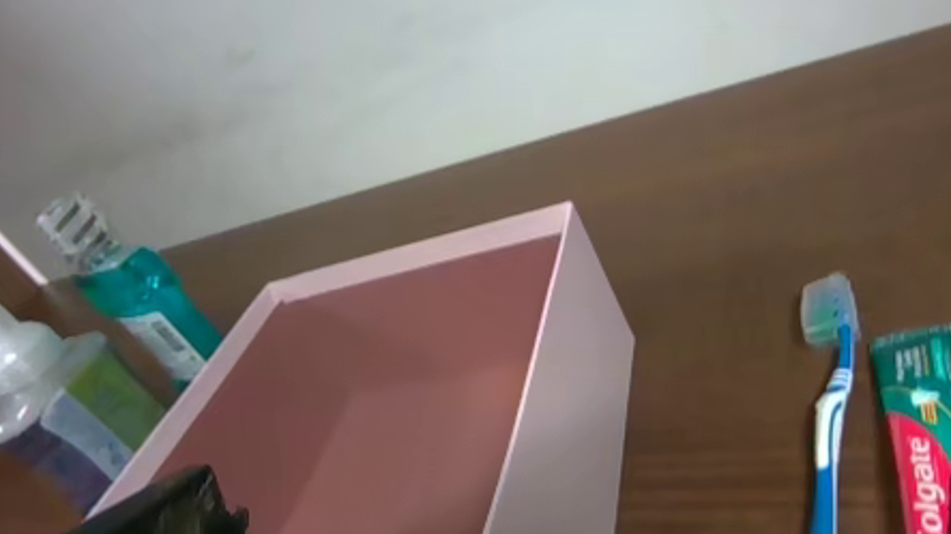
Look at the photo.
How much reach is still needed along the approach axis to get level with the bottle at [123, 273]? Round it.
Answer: 12 inches
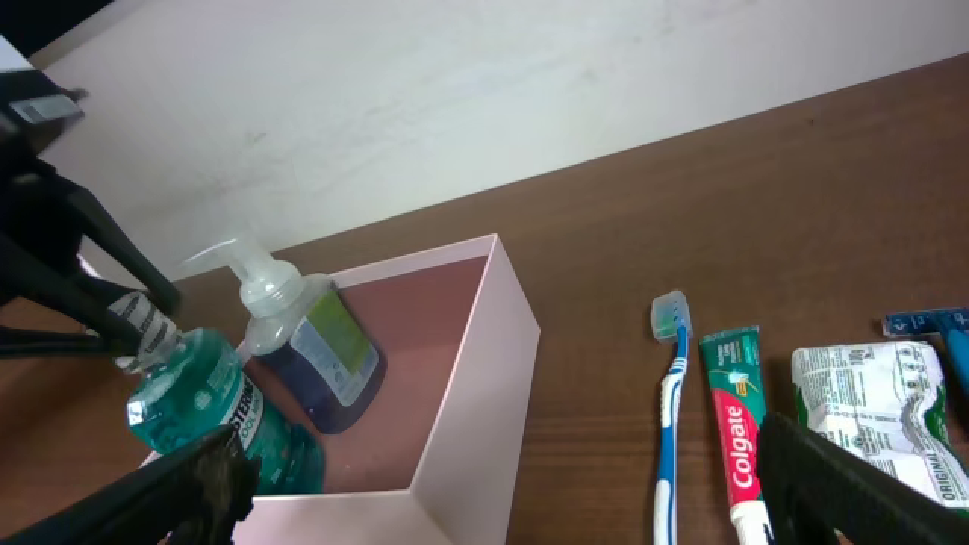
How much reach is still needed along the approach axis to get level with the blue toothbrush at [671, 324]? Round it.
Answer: 8 inches
